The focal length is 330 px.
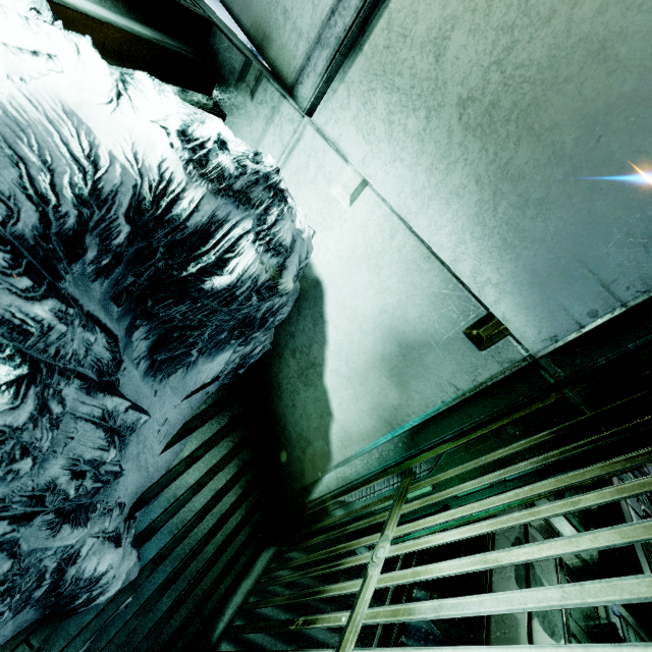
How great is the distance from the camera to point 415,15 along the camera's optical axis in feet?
4.33

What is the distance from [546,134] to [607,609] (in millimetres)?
7541

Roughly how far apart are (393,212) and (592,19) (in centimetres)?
90

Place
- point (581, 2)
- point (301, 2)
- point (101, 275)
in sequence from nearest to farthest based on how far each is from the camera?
point (101, 275) → point (581, 2) → point (301, 2)

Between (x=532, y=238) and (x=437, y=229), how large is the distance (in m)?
0.39

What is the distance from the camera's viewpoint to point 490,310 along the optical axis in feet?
5.13

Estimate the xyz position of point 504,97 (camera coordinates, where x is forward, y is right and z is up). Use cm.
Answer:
(128, 70, 89)

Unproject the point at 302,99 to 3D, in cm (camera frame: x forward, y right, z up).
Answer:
(168, -12, 117)

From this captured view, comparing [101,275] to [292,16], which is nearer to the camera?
[101,275]

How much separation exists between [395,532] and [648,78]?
7.07 ft

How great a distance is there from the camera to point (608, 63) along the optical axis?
1.12m

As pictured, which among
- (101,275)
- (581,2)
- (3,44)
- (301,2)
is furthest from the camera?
(301,2)

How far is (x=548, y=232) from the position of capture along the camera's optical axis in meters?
1.35

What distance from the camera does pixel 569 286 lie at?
1383 mm

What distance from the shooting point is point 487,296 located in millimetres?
1549

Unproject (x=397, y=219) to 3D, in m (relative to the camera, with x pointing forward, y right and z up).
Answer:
(1.62, 0.36, 0.53)

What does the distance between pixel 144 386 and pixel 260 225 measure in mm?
881

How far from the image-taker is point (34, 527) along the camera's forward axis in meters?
0.85

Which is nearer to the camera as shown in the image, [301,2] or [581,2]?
[581,2]

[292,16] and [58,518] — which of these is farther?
[292,16]

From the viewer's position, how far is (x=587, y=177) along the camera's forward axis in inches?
48.9

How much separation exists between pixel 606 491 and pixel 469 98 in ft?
5.03

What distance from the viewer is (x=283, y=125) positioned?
5.70ft
